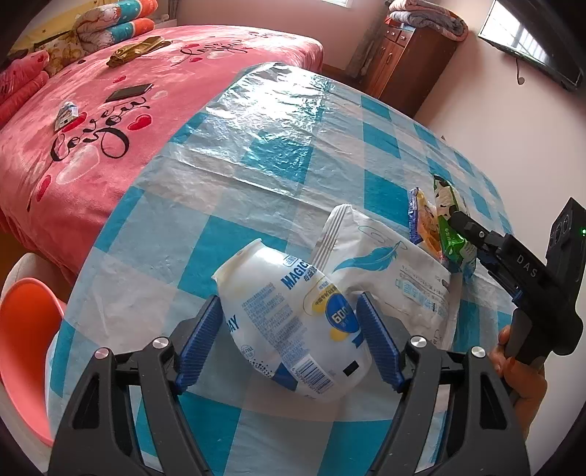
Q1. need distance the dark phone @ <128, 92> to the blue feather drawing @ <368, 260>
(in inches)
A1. Roughly 27 inches in a straight line.

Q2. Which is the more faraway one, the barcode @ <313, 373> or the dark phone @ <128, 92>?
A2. Farther: the dark phone

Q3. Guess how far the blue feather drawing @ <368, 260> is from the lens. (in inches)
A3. It's roughly 5 inches from the lens.

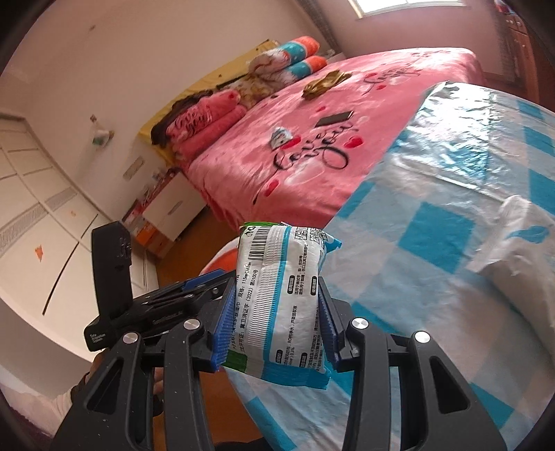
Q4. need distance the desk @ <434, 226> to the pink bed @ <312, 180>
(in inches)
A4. Roughly 13 inches in a straight line.

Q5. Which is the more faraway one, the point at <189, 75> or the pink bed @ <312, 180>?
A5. Farther: the point at <189, 75>

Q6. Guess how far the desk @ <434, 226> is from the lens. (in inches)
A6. It's roughly 6 inches from the lens.

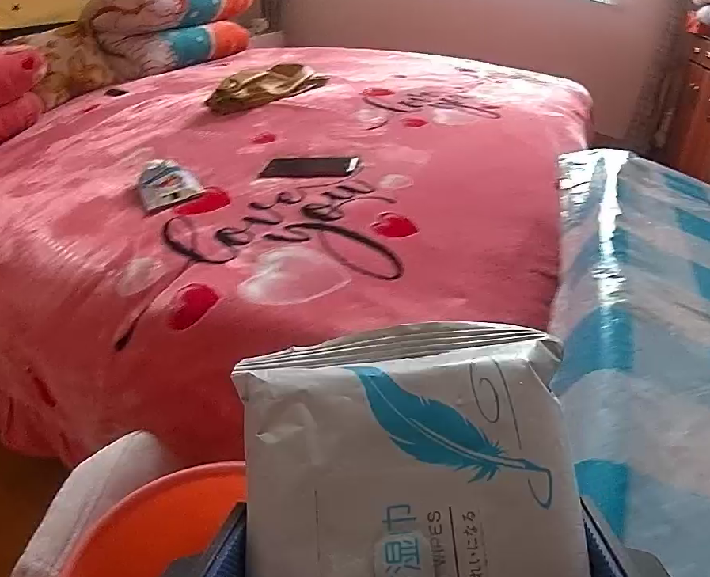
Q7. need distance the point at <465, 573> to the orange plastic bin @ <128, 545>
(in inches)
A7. Roughly 9 inches in a straight line.

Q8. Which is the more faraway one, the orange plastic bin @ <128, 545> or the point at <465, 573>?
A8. Farther: the orange plastic bin @ <128, 545>

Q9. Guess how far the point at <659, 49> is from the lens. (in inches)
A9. It's roughly 78 inches from the lens.

